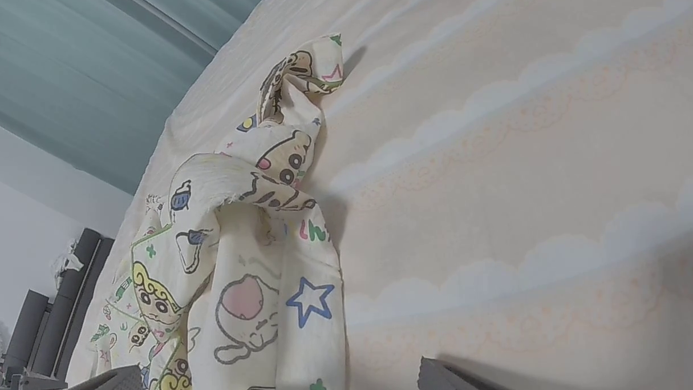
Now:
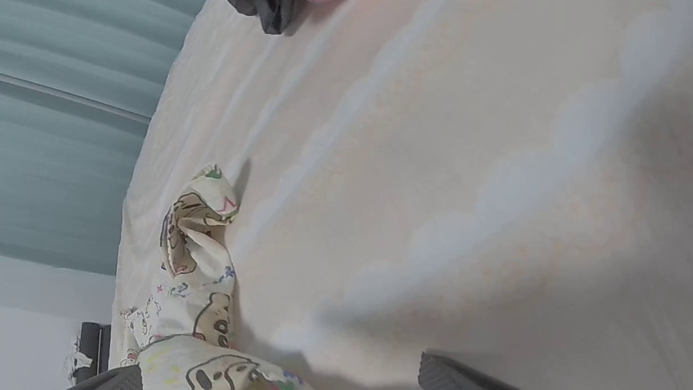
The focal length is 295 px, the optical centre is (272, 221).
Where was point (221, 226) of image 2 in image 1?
[319, 93]
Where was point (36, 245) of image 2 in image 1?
[66, 141]
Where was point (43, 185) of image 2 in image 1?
[93, 85]
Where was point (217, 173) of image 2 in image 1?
[339, 41]
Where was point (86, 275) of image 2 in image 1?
[103, 184]
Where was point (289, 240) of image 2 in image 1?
[405, 87]
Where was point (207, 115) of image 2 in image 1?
[311, 28]
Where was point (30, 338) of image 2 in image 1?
[30, 227]
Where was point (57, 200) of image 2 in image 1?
[102, 103]
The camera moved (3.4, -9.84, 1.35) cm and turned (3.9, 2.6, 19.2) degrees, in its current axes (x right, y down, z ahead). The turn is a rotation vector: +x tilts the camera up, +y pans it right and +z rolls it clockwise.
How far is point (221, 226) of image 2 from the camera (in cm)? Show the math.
In image 1: (319, 93)
Lens distortion: too large to triangulate
Estimated depth ~ 23.0 cm
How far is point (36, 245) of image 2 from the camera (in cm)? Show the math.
In image 1: (66, 141)
Lens distortion: too large to triangulate
Estimated depth ~ 196.0 cm
